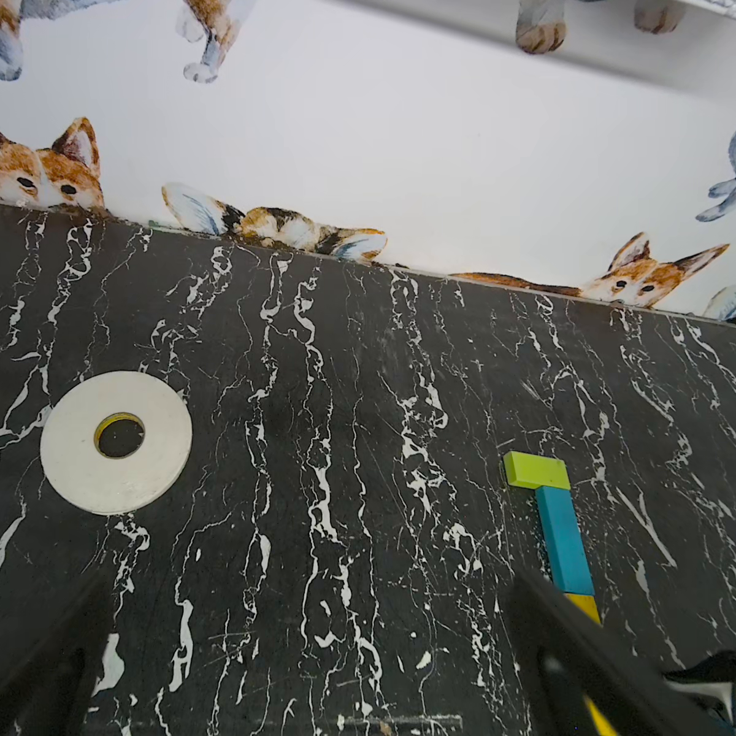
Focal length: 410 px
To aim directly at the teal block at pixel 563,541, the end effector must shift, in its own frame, down.
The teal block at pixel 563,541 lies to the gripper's right.
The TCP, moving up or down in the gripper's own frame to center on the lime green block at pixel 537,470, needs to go 192 millimetres down.
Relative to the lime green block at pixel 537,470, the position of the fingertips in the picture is lower.
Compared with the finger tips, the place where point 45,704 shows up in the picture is lower.
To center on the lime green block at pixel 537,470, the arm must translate right.
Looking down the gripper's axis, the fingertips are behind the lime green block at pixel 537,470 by 260 millimetres.
